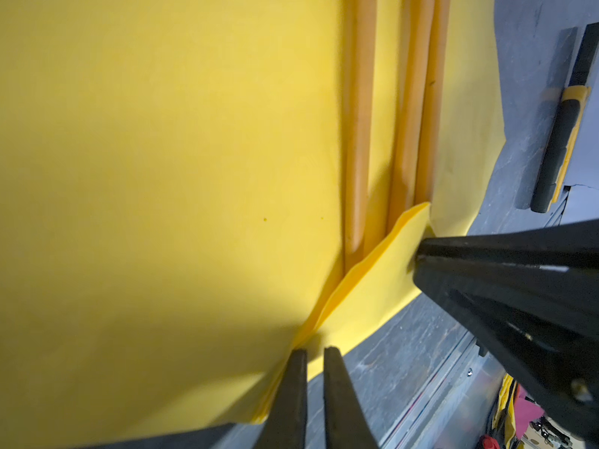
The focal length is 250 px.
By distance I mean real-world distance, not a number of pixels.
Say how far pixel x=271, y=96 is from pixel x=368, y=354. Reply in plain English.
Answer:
The Euclidean distance from pixel x=271, y=96 to pixel x=368, y=354 measures 13 cm.
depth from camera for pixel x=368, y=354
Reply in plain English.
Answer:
The distance from the camera to pixel x=368, y=354 is 13 cm.
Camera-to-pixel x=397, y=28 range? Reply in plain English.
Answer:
The distance between the camera and pixel x=397, y=28 comes out to 8 cm.
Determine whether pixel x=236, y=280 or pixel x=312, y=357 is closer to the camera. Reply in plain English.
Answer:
Of pixel x=236, y=280 and pixel x=312, y=357, the one in front from the camera's view is pixel x=236, y=280.
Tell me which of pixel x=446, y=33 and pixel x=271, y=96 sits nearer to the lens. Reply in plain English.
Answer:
In this photo, of pixel x=446, y=33 and pixel x=271, y=96, the one closer to the camera is pixel x=271, y=96.
